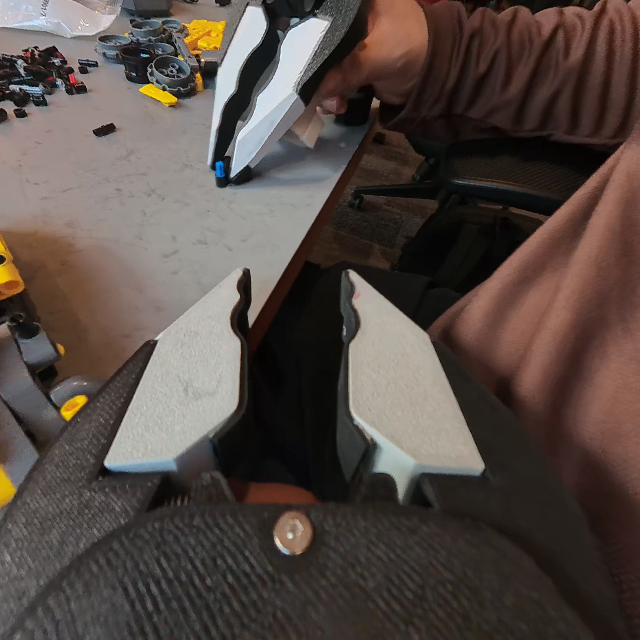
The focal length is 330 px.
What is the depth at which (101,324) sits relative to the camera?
0.467ft

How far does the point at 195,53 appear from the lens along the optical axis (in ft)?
1.037

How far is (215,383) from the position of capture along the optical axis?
7.9 cm

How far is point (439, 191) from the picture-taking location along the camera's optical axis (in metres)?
1.158

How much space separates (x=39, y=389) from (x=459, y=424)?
0.117 m

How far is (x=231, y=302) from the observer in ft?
0.348

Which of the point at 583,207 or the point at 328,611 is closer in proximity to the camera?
the point at 328,611

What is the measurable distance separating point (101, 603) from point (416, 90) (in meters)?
0.315

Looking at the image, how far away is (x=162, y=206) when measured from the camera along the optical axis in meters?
0.192

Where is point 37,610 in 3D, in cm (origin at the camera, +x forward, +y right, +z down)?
(4.2, -3.7, 3.7)

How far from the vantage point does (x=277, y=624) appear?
0.043m

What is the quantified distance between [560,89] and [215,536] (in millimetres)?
353

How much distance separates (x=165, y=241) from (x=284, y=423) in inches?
4.74

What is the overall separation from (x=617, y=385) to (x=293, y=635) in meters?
0.123

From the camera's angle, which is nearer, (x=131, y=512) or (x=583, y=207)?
(x=131, y=512)

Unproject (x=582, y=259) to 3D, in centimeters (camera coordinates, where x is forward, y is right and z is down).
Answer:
(13.6, 10.3, -2.5)

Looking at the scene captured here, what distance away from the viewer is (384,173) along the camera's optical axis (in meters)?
1.493

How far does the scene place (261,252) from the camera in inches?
7.22

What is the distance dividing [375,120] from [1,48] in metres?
0.363

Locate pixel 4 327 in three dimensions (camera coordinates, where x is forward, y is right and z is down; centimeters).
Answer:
(10.1, -10.5, 0.2)
